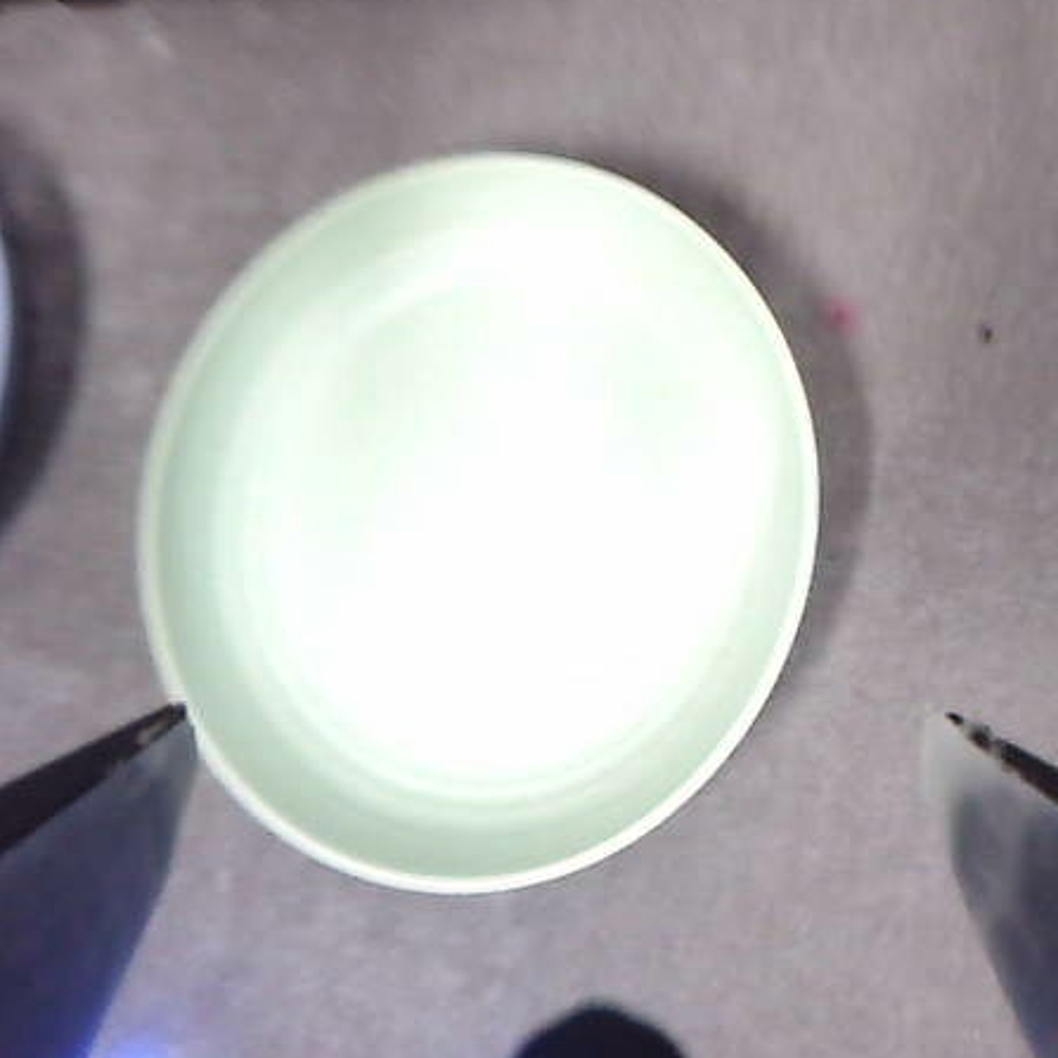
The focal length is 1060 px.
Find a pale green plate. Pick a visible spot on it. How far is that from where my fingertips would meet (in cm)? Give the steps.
Where the fingertips would meet: pixel (583, 734), depth ~ 13.4 cm
Pale green plate: pixel (479, 521), depth ~ 31.5 cm
Ahead = object depth - fingertip depth = 31.5 - 13.4 = 18.1 cm
Right of the fingertips ~ -3.1 cm
Down from the fingertips ~ -2.8 cm
Total distance = sqrt(ahead**2 + right**2 + down**2) = sqrt(18.1**2 + (-3.1)**2 + (-2.8)**2) = 18.6 cm
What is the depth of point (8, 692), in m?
0.363
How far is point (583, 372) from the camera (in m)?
0.310
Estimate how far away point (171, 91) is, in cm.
37.2
